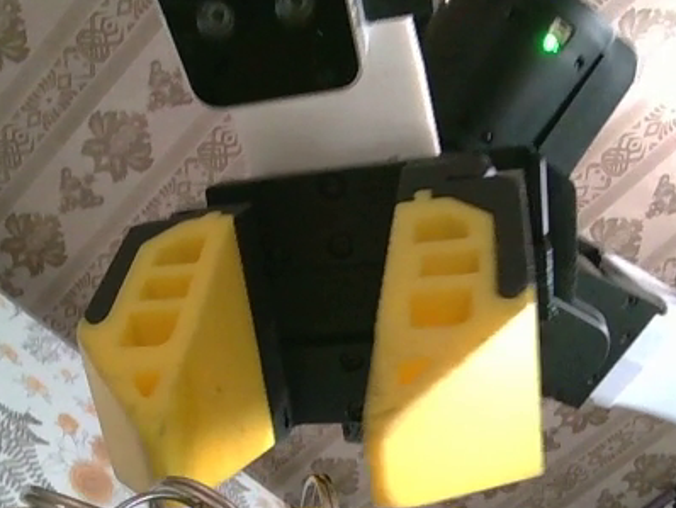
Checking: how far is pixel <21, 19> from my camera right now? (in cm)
58.6 centimetres, roughly.
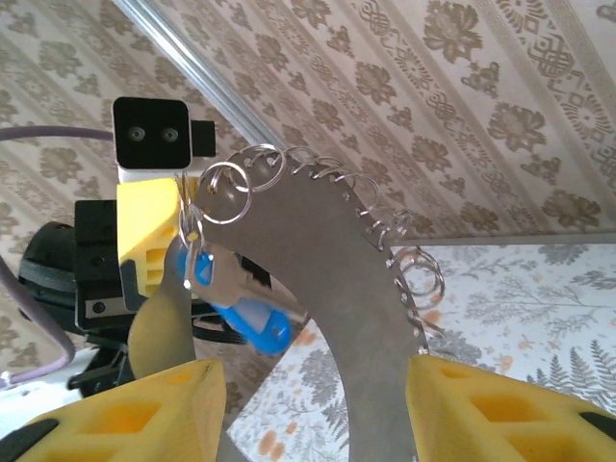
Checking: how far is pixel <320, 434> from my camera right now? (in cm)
53.7 centimetres, roughly.
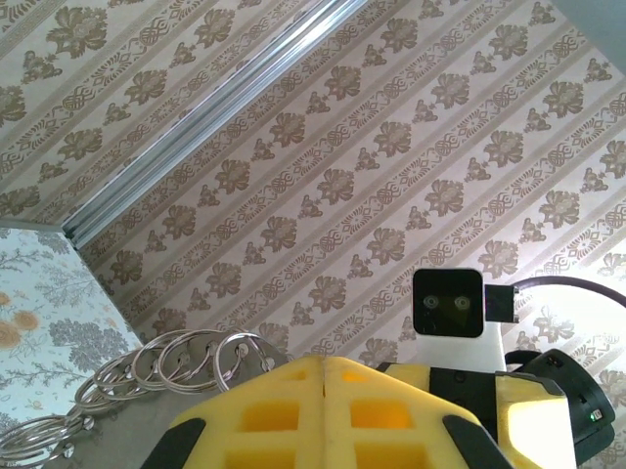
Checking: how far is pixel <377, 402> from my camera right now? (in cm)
7.1 centimetres, roughly.
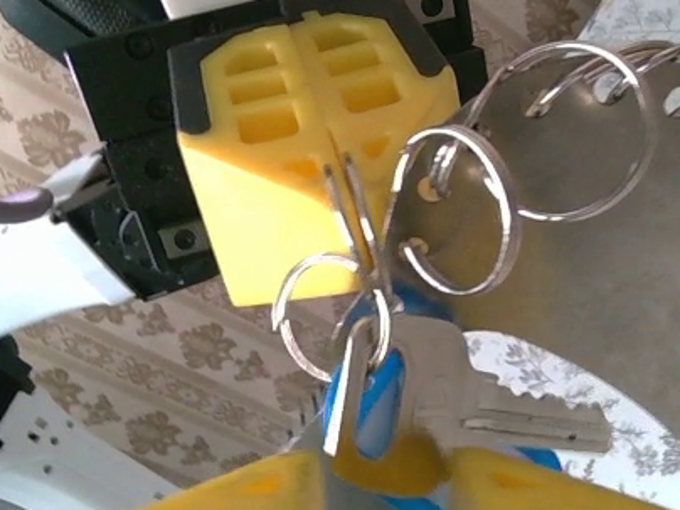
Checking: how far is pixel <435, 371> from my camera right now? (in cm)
10.6 centimetres, roughly.
